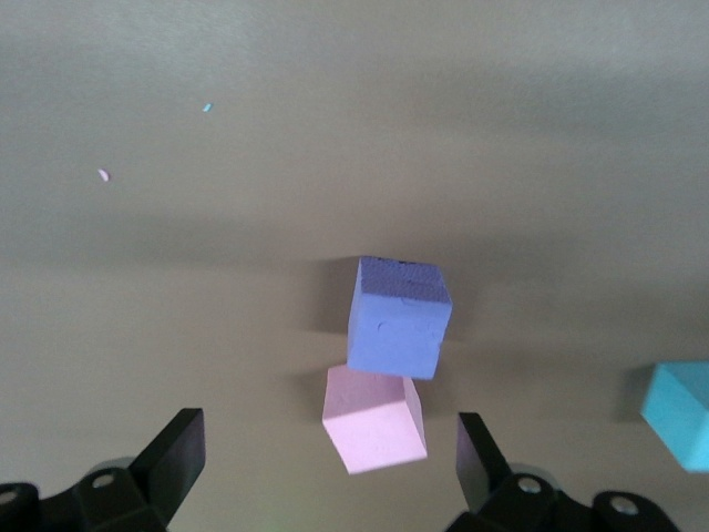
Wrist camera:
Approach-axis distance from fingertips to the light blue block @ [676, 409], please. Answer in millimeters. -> Approx. 169 millimeters
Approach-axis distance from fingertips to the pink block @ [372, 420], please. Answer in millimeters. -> Approx. 139 millimeters
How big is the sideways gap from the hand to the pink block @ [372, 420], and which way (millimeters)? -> 21 millimeters right
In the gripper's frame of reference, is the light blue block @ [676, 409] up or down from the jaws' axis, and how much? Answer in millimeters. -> 63 millimeters down
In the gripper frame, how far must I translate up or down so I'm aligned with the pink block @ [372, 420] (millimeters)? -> 57 millimeters down
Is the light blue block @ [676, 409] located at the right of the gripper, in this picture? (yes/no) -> Yes
